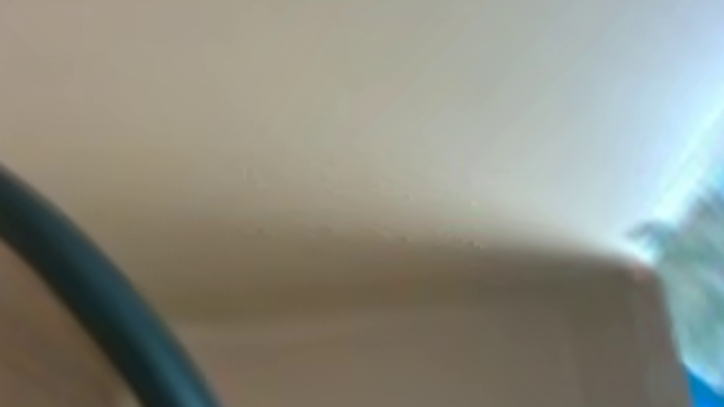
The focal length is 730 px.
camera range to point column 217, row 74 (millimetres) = 556
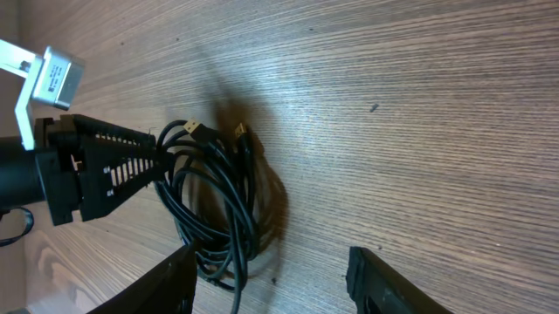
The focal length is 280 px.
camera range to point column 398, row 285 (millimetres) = 67
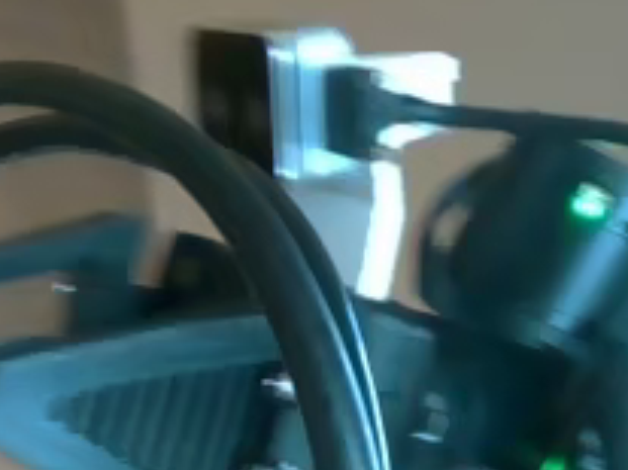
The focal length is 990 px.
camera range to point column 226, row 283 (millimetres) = 260
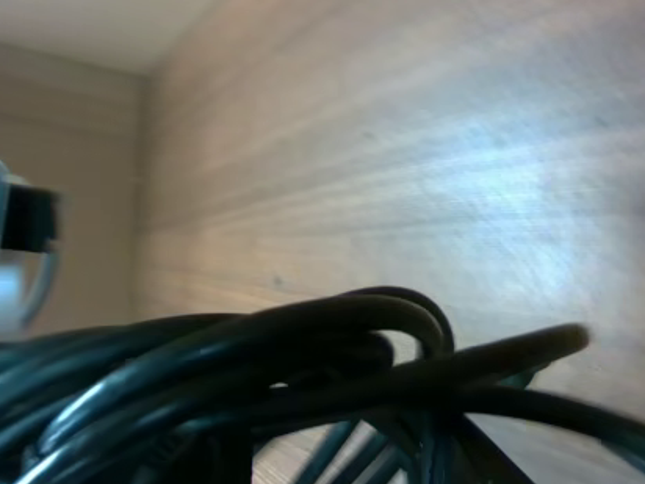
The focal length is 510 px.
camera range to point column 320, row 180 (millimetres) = 425
